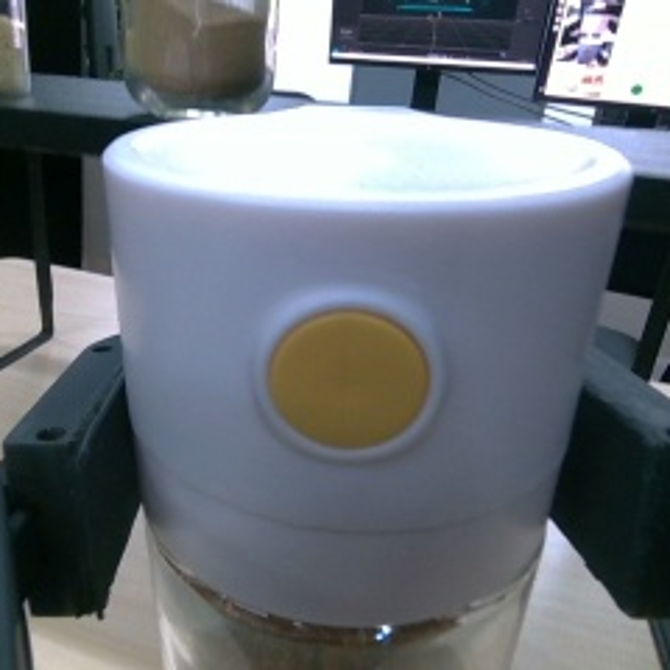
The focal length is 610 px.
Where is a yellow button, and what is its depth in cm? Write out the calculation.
Position in the image: (350, 369)
Edge pixels: (269, 379), (428, 379)
Apparent span = 428 - 269 = 159 px
Physical span ≈ 1.5 cm
Depth = focal length · physical span / apparent span = 610 · 1.5 / 159 = 5.8 cm
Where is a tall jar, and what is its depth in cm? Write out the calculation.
Position in the image: (196, 40)
Edge pixels: (127, 58), (274, 58)
Apparent span = 274 - 127 = 147 px
Physical span ≈ 5.6 cm
Depth = focal length · physical span / apparent span = 610 · 5.6 / 147 = 23.2 cm
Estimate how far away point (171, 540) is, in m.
0.076
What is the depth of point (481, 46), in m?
1.691
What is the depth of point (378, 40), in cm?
176.0
